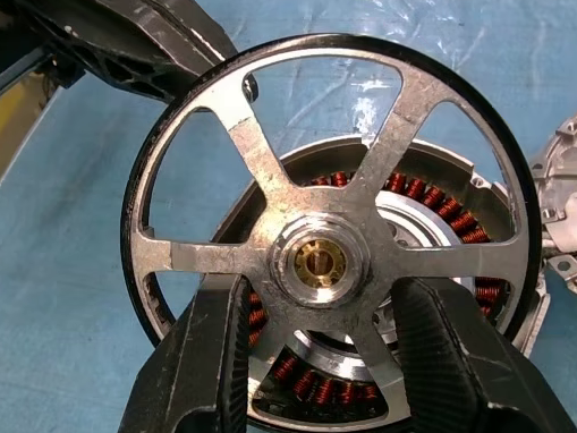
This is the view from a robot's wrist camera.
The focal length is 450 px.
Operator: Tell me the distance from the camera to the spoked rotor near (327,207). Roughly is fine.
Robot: 82mm
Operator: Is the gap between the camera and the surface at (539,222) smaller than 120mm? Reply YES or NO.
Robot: YES
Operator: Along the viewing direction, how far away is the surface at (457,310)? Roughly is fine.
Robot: 72mm
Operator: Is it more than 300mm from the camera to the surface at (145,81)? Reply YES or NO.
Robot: NO
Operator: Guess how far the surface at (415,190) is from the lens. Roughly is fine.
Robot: 132mm
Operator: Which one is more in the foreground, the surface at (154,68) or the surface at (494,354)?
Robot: The surface at (494,354)
